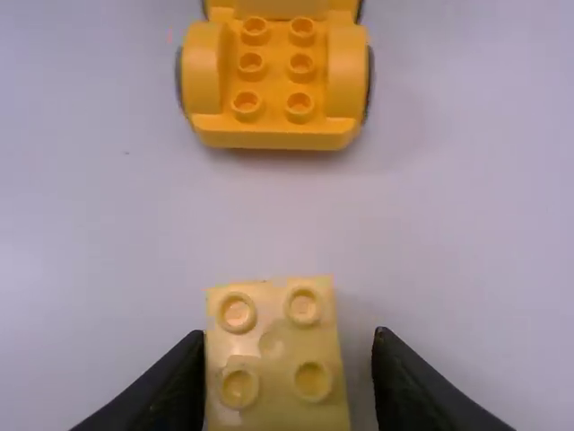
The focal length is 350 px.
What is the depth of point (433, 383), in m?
0.063
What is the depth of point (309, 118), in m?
0.105
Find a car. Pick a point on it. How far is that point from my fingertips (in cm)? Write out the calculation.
Where the fingertips would meet: at (290, 348), depth ≈ 9.5 cm
Car: at (273, 85), depth ≈ 11.1 cm
Forward = object depth - fingertip depth = 11.1 - 9.5 = 1.6 cm
Right of the fingertips ≈ -0.5 cm
Down from the fingertips ≈ -7.7 cm
Distance = sqrt(forward^2 + right^2 + down^2) = sqrt(1.6^2 + (-0.5)^2 + (-7.7)^2) = 7.9 cm
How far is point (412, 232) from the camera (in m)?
0.114
